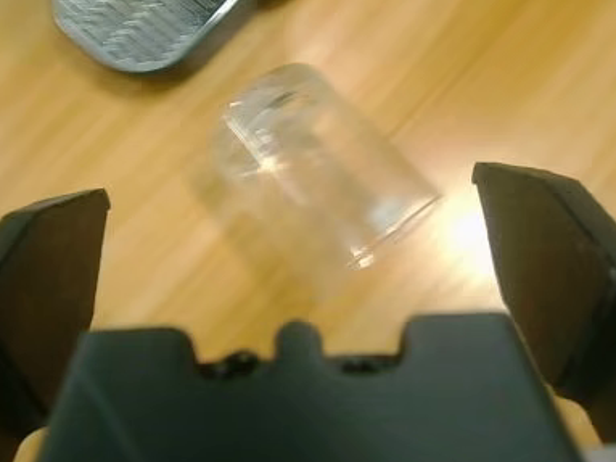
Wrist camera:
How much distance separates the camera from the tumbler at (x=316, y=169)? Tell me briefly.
Estimated at 24.9 centimetres.

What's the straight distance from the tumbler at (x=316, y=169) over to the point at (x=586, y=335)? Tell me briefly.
About 18.2 centimetres apart.

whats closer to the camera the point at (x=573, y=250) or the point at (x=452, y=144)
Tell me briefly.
Closer: the point at (x=573, y=250)

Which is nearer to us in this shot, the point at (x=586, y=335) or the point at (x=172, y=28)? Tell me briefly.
That's the point at (x=586, y=335).

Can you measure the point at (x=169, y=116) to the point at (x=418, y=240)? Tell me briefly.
Somewhere around 14.7 centimetres.

